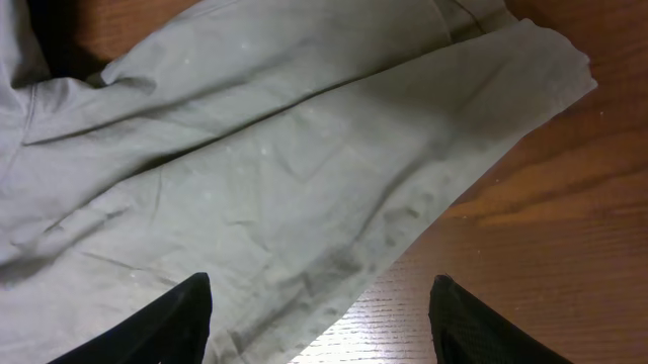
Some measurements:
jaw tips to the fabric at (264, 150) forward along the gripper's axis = 144 mm.
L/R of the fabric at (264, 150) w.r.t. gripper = Left.
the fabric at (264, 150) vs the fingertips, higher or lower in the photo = Higher.
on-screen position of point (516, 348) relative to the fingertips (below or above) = Below.
